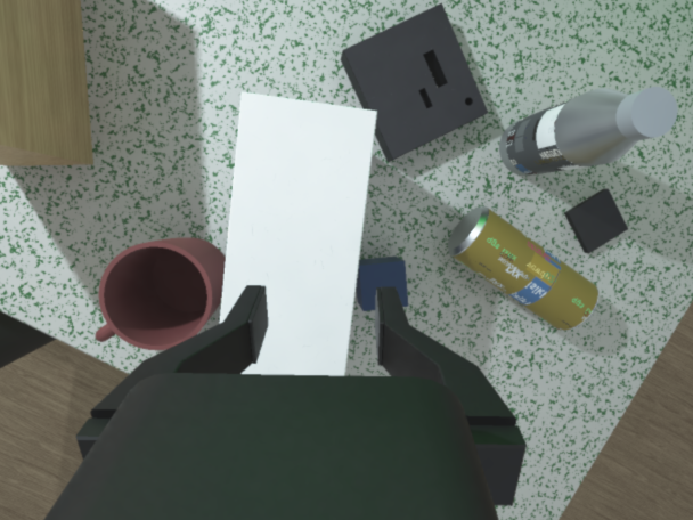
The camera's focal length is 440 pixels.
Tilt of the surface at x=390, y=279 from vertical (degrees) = 90 deg
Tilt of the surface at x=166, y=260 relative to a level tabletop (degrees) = 0 deg
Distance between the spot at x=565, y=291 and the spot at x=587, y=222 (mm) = 87 millimeters
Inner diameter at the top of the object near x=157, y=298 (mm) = 69 millimeters
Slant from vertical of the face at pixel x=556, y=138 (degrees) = 0 deg
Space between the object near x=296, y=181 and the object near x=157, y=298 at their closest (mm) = 11 millimeters
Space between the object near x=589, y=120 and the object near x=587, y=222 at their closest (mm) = 48 millimeters
